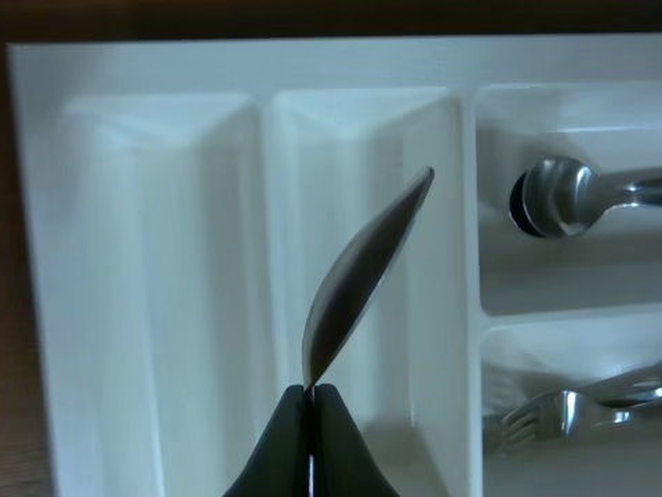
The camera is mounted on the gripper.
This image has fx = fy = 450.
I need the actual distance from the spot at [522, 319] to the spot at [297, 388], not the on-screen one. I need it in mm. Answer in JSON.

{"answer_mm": 139}

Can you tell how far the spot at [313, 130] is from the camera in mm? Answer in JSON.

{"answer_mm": 218}

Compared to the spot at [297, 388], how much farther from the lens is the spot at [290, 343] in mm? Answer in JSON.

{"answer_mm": 139}

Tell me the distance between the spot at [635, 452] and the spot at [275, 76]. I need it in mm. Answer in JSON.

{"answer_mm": 271}

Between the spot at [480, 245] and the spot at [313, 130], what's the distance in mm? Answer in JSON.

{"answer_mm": 103}

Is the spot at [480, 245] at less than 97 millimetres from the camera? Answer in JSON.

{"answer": false}

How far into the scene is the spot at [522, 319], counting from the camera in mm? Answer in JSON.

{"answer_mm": 195}

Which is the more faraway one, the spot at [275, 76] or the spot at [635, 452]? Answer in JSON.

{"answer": "spot at [635, 452]"}

